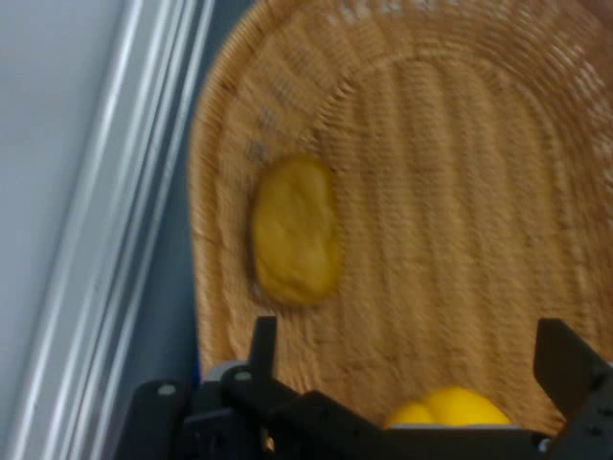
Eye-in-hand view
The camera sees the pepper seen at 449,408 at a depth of 33 cm.
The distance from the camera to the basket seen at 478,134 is 37 cm.
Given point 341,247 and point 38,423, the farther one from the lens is point 38,423.
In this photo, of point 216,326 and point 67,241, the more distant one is point 67,241.
